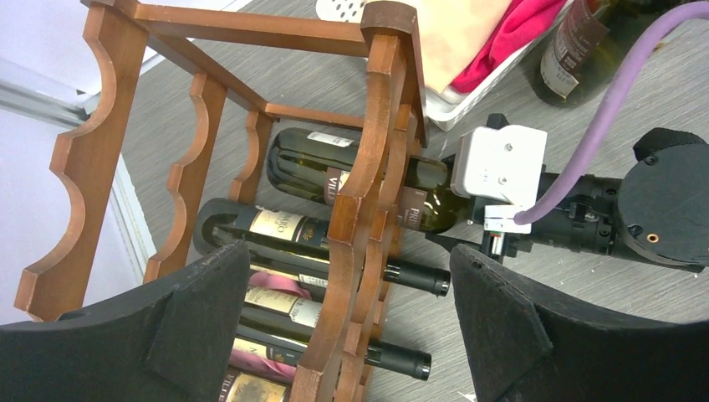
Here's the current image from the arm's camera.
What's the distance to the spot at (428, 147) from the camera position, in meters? Approximately 0.451 meters.
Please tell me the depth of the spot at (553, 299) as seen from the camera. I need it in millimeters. I'd estimate 84 millimeters.
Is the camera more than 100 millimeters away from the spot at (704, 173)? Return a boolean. True
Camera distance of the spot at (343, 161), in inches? Maybe 14.8 inches.
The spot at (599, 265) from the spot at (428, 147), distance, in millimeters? roughly 233 millimeters
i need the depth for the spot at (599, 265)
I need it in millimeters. Roughly 397 millimeters from the viewpoint.
